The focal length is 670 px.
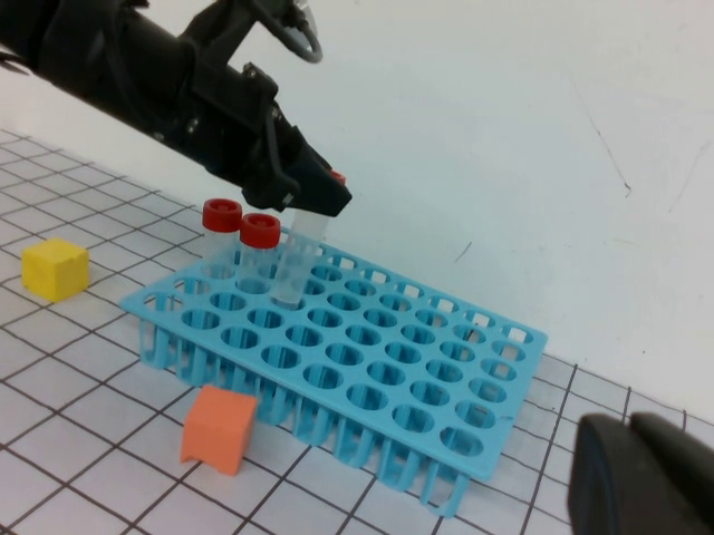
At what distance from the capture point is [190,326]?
47.4cm

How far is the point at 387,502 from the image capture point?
41.8cm

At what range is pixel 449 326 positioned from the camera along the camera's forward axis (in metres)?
0.525

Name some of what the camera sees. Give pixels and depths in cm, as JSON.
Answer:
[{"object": "red-capped test tube", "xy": [298, 262], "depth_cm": 48.3}]

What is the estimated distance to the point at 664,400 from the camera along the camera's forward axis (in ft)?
1.960

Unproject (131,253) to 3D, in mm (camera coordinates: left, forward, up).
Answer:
(197, 615, 20)

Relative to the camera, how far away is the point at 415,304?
54.5 cm

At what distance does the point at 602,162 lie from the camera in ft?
1.816

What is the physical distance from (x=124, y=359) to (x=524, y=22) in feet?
1.315

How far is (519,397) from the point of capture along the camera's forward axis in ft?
1.516

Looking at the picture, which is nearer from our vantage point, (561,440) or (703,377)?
(561,440)

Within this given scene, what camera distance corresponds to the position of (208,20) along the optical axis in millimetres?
365

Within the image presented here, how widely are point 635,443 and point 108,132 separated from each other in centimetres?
74.8

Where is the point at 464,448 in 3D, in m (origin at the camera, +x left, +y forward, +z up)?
(-0.072, 0.422, -0.108)

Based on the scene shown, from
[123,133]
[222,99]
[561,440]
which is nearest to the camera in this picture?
[222,99]

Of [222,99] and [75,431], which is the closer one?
[222,99]

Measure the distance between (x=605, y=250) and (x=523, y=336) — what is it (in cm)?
10.1

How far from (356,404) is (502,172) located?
10.54 inches
